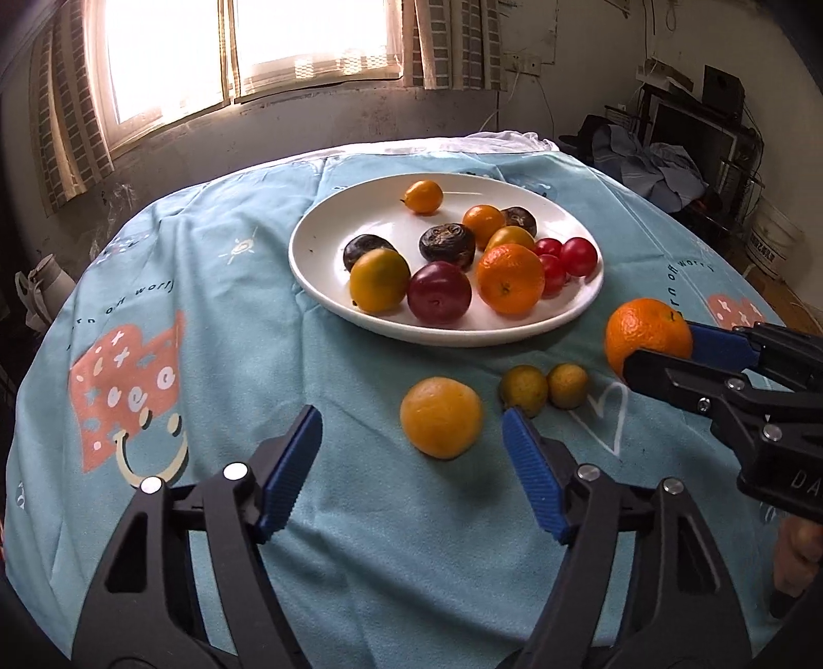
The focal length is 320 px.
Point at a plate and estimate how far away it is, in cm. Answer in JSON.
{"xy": [373, 207], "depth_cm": 30.6}
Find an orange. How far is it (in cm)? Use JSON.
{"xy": [510, 273], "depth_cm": 18.1}
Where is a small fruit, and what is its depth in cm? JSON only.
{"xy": [441, 412], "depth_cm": 13.4}
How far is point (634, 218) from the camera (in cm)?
30.2
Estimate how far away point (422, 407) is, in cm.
13.6
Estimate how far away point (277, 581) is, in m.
0.094
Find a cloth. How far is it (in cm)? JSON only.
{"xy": [404, 558], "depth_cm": 10.8}
